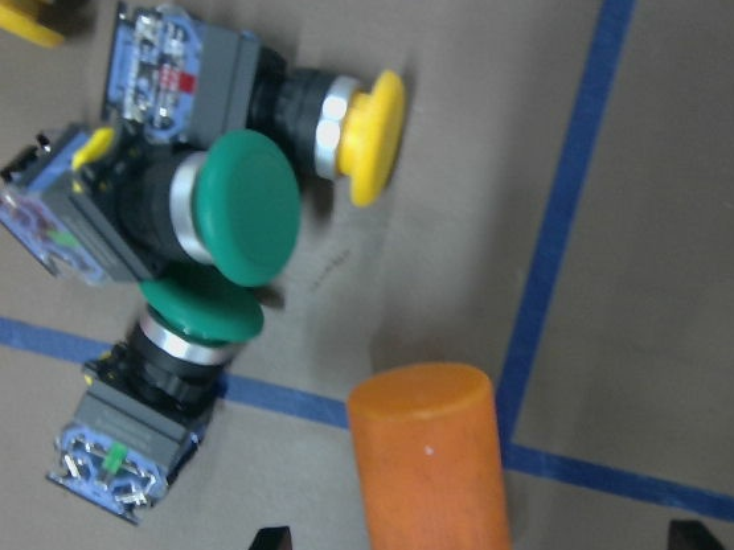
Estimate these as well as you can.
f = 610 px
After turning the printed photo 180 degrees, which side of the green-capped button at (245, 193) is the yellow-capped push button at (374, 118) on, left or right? left
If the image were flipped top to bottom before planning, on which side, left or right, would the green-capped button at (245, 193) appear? left
